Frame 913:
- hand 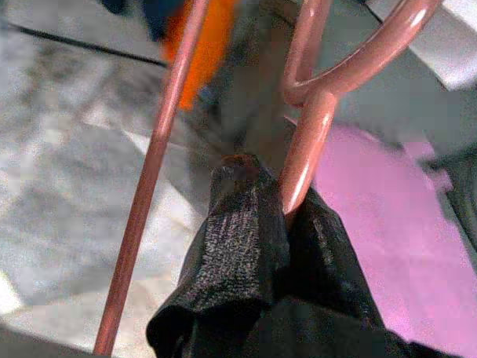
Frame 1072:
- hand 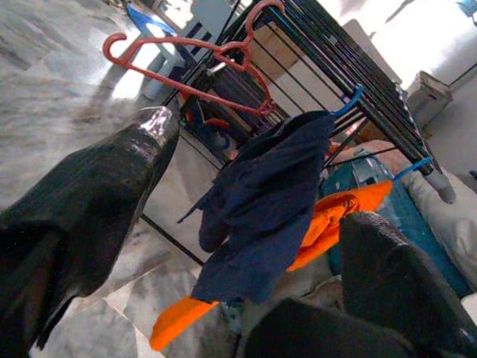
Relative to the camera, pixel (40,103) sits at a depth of 1.125 m.
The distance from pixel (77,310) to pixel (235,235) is 0.527 m.
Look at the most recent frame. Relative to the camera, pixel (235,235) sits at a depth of 0.516 m.
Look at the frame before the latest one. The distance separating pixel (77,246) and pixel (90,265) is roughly 0.058 m.
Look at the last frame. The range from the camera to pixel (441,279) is 0.070 m.
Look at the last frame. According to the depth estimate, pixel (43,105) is 1.129 m from the camera.
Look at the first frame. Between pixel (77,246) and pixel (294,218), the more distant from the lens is pixel (77,246).
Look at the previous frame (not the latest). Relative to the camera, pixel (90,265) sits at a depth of 0.743 m.
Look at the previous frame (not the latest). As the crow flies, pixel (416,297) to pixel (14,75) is 1.193 m.
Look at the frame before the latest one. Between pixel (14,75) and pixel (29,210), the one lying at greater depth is pixel (14,75).
